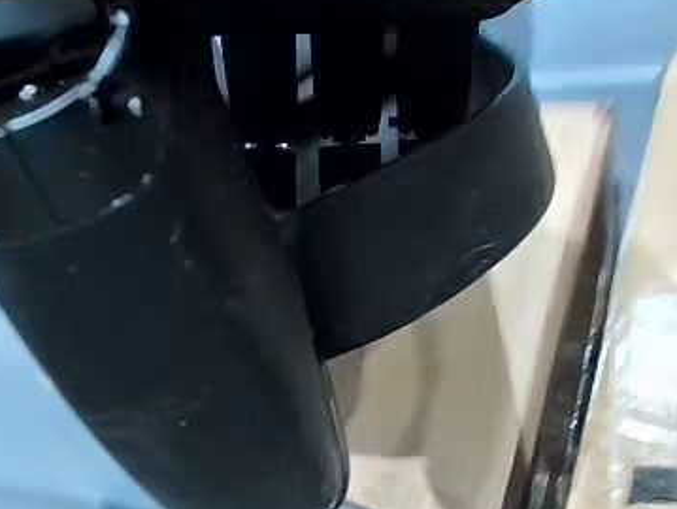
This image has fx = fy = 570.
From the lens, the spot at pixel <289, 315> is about 2.7 inches away.
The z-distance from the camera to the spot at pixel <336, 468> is 3.2 inches.
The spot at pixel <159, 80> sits 2.0 inches from the camera.
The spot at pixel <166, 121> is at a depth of 2.0 inches.
